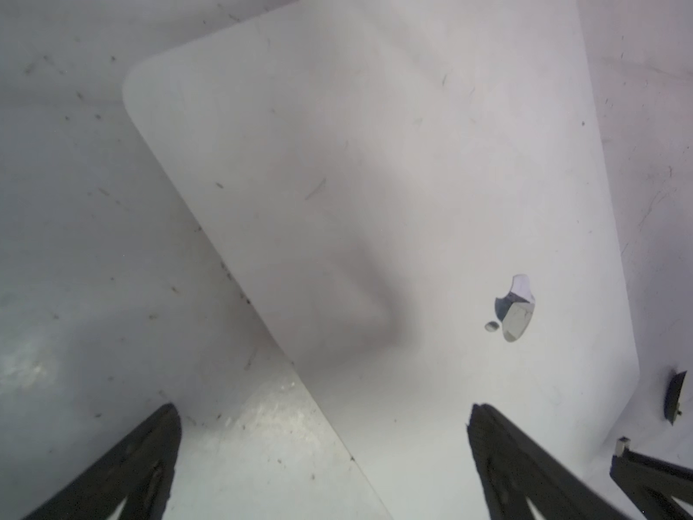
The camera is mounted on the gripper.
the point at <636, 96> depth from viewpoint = 23 cm
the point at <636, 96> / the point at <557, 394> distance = 21 cm
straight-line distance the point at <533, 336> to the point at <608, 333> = 10 cm
